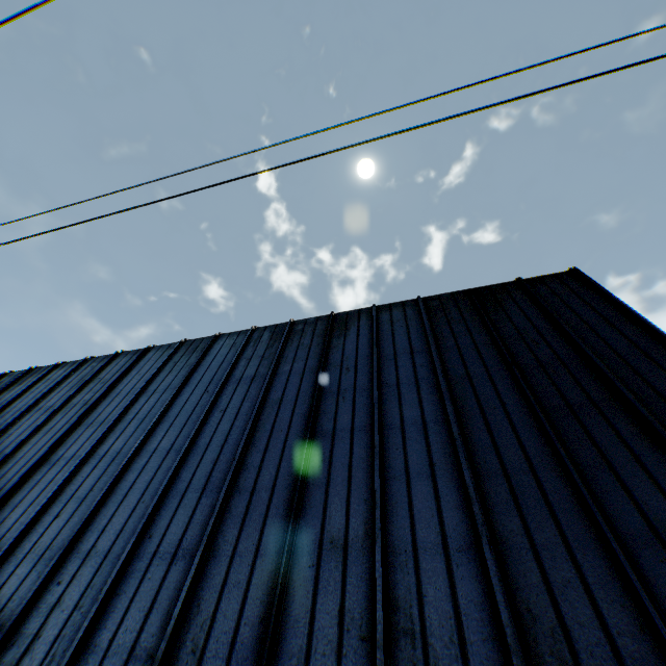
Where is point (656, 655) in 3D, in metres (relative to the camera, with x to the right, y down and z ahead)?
(3.24, 3.23, 3.34)

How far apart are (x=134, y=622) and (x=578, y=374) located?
28.0 feet

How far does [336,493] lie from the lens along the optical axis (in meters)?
5.70

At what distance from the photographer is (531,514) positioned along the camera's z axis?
15.3ft

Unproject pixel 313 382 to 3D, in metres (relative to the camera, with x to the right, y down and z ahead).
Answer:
(-0.49, 1.25, 8.40)

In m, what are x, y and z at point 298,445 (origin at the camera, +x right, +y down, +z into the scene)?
(-0.71, 2.31, 6.80)

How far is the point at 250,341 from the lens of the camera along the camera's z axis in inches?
436

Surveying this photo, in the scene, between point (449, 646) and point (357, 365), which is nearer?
point (449, 646)

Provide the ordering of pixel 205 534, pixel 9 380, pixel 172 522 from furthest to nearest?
pixel 9 380, pixel 172 522, pixel 205 534

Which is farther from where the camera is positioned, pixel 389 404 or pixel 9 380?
pixel 9 380

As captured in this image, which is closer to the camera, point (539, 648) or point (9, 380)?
point (539, 648)

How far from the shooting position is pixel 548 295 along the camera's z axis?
29.3 ft

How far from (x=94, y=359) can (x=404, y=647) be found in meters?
14.1

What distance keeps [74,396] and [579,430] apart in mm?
13781

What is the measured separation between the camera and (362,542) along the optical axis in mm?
4934

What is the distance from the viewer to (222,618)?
4.58m

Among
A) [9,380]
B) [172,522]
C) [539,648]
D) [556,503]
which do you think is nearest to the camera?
[539,648]

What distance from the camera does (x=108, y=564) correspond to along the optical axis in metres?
5.69

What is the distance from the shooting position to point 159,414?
28.7ft

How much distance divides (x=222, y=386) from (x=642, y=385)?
920 centimetres

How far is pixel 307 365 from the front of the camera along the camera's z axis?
29.8ft

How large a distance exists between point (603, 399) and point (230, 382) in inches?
331

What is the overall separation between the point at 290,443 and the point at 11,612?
16.8 feet
